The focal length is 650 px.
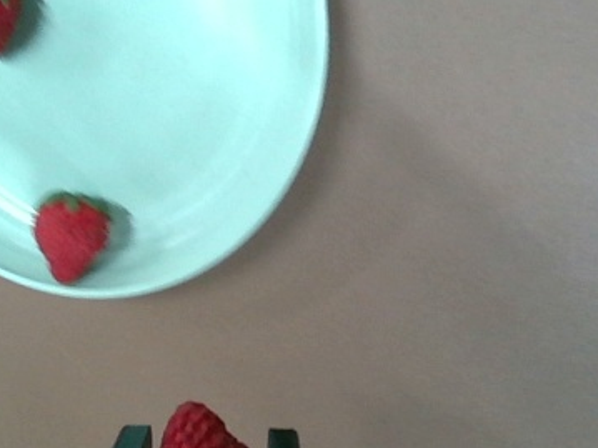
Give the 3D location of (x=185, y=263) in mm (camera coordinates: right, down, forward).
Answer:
(-45, 16, 251)

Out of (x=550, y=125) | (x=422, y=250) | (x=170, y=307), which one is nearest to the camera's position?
(x=550, y=125)

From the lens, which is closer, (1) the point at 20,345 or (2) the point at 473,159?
(2) the point at 473,159

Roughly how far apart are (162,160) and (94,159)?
3.0 cm

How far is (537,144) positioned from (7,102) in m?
0.208

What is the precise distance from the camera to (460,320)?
0.264 m

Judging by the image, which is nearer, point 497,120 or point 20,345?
point 497,120

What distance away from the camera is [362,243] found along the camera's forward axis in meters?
0.261

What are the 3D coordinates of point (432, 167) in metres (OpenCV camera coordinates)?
(0.049, -0.021, 0.248)

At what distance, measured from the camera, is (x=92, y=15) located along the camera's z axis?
0.806 ft

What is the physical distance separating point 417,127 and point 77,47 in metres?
0.135

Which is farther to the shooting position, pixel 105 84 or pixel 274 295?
pixel 274 295

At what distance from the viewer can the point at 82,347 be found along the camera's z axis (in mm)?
296

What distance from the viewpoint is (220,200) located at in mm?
251

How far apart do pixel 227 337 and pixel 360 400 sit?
0.064 m

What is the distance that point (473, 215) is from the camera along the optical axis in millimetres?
251

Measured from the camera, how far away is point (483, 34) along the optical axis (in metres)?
0.232

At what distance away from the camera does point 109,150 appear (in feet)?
0.852

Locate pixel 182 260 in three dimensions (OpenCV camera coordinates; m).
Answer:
(-0.046, 0.015, 0.253)

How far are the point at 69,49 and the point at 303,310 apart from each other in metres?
0.142

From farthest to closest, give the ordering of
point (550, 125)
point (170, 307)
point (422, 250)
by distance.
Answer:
point (170, 307) → point (422, 250) → point (550, 125)

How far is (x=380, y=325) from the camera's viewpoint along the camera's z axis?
0.270m

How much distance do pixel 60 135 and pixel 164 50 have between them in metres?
0.058
